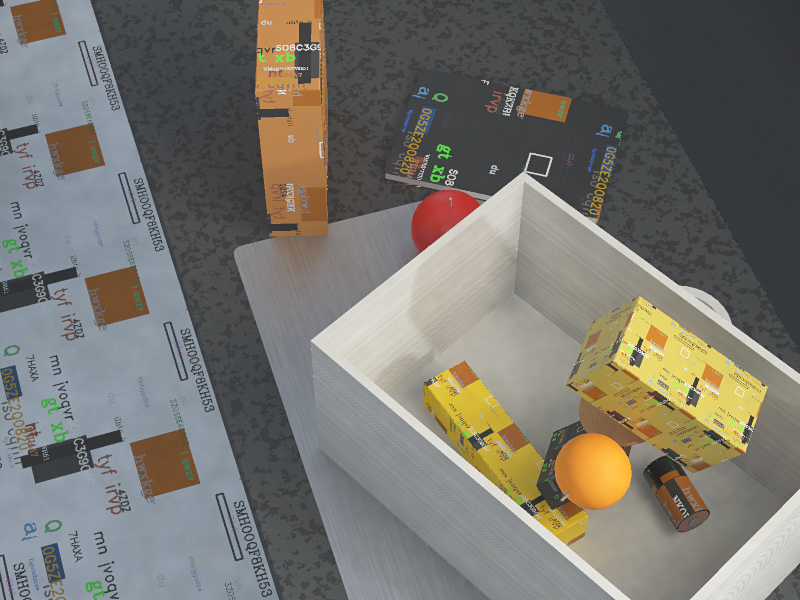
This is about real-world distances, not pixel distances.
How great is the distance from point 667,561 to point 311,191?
19.10 inches

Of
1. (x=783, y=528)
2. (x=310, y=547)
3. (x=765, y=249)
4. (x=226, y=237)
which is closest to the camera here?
(x=783, y=528)

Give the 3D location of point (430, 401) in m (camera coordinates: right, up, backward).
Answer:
(0.028, -0.092, -1.557)

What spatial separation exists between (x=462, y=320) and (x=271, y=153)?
23.7 cm

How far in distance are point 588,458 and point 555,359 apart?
0.244 metres

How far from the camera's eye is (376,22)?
187.7cm

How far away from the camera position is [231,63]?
184.0 cm

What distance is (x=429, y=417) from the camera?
157.1cm

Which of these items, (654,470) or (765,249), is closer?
(654,470)

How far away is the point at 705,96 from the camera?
2.012m

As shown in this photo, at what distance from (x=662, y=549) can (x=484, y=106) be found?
53.2cm

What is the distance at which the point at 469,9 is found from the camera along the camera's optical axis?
188.9cm

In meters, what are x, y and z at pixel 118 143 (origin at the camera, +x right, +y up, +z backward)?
(-0.496, 0.276, -3.016)

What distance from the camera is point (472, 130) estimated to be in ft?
5.799

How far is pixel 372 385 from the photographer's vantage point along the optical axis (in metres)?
1.392

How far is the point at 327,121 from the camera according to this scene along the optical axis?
1761 mm

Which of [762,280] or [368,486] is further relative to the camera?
[762,280]
